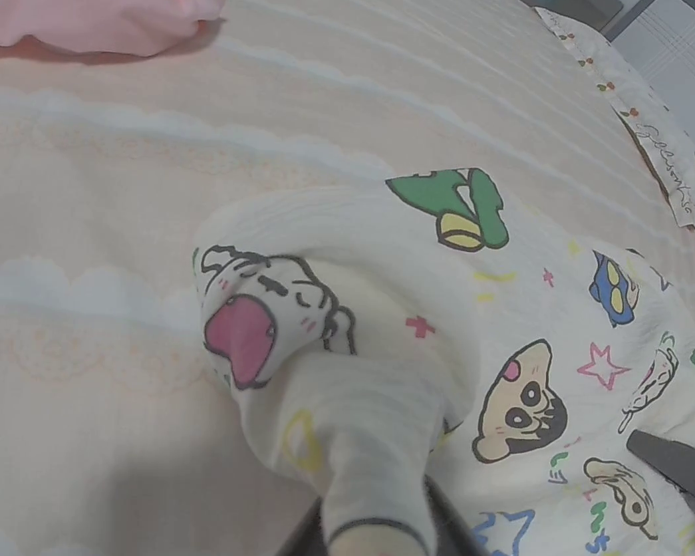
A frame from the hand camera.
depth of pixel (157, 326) 9.4 cm, roughly.
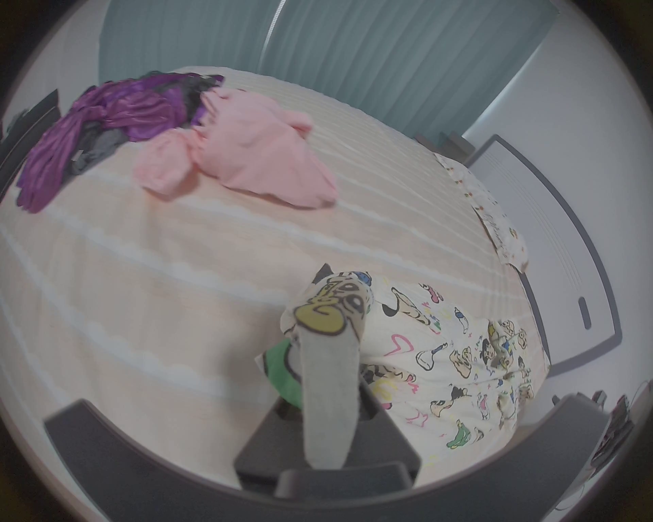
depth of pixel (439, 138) 120.9 cm, roughly.
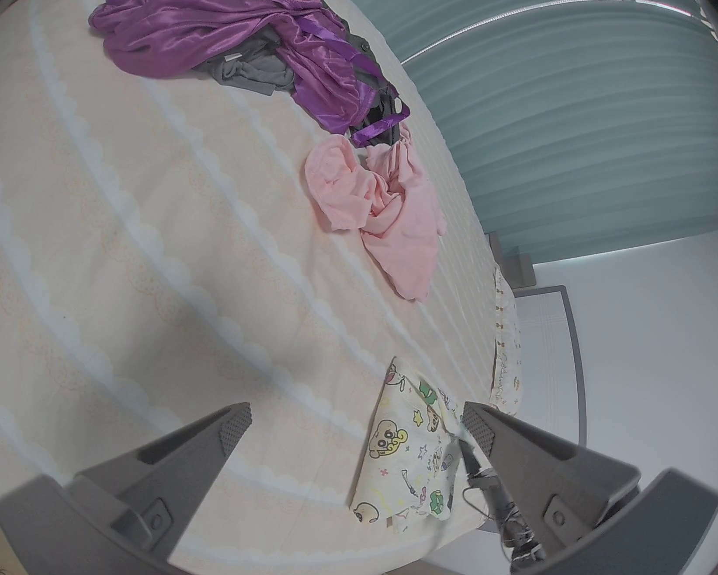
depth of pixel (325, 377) 21.0 cm, roughly.
